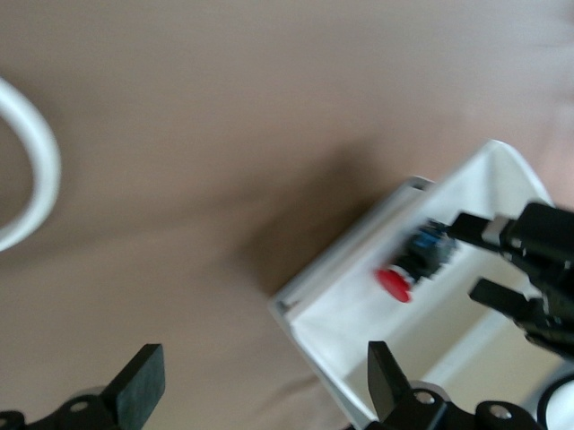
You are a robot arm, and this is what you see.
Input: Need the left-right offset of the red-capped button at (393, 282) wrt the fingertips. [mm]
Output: That's 102 mm right.
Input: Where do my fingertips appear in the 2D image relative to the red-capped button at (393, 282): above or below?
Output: The fingertips appear below the red-capped button at (393, 282) in the 2D image.
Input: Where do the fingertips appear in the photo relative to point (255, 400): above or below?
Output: The fingertips appear above point (255, 400) in the photo.
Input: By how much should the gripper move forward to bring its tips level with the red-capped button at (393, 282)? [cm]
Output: I'd say 14.5 cm.
